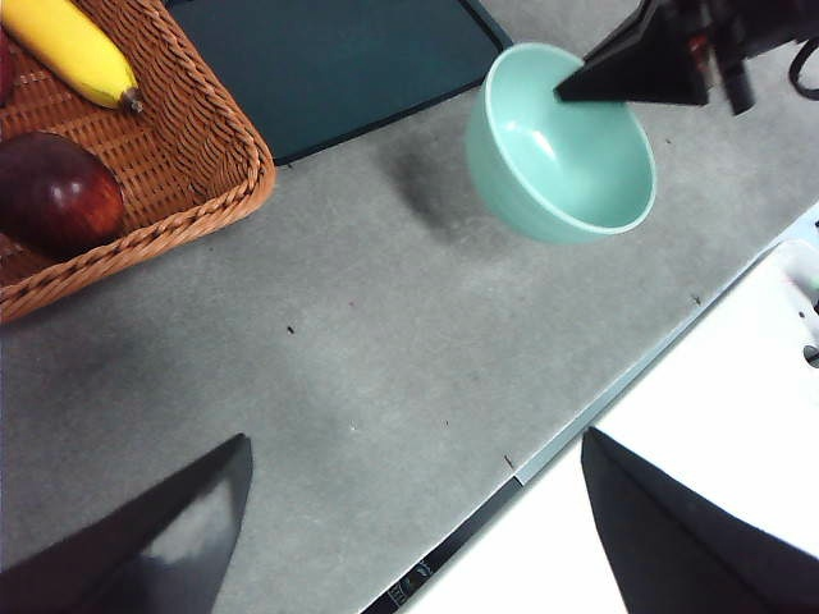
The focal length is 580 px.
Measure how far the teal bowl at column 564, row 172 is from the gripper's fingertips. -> about 31.8 cm
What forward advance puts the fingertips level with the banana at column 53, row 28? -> about 26.3 cm
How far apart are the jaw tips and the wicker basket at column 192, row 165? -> about 29.5 cm
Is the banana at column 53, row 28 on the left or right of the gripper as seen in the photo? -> left
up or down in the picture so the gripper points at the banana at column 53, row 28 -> up
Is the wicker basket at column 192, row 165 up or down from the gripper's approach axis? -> up
